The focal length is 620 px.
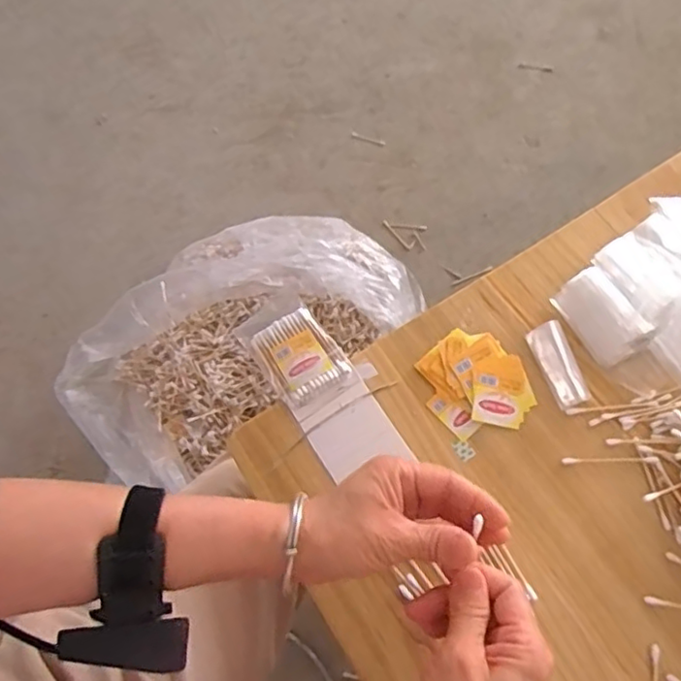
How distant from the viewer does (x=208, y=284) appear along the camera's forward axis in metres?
0.894

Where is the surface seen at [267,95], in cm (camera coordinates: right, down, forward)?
(-15.0, -50.1, 127.2)

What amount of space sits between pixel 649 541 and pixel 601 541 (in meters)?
0.032

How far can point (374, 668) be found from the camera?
42.0cm

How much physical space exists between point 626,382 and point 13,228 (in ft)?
3.695

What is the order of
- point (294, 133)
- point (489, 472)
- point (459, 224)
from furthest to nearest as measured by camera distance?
point (294, 133) → point (459, 224) → point (489, 472)

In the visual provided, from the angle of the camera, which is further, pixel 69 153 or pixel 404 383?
pixel 69 153

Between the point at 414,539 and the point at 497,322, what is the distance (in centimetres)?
22.0

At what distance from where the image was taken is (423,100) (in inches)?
47.73

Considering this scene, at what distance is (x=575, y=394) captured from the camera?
0.468 meters

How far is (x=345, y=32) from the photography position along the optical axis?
134.0 cm

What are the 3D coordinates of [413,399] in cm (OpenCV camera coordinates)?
(5.8, 4.6, 49.0)

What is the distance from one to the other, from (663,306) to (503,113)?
32.10 inches

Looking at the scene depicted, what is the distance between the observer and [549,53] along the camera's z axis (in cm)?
121.7

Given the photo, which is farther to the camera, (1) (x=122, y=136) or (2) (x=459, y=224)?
(1) (x=122, y=136)

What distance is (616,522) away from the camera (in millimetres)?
443

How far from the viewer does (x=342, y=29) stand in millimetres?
1353

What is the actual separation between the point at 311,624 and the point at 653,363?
57.8 cm

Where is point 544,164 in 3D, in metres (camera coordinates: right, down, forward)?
(0.372, -0.321, 1.134)

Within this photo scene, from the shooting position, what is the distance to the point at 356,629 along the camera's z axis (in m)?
0.436

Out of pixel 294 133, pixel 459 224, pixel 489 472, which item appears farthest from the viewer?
pixel 294 133

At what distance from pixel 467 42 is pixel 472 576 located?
1.205 meters

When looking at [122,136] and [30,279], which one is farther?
[122,136]
